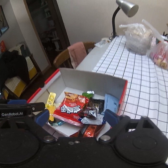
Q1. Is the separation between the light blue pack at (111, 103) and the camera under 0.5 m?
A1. Yes

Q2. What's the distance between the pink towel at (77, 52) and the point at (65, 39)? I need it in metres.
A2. Approximately 2.09 m

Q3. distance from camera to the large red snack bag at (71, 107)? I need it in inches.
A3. Approximately 12 in

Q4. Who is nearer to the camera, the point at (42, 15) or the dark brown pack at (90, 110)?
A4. The dark brown pack at (90, 110)

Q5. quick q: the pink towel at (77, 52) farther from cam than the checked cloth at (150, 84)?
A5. Yes

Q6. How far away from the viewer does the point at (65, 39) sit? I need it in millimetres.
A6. Approximately 2566 mm

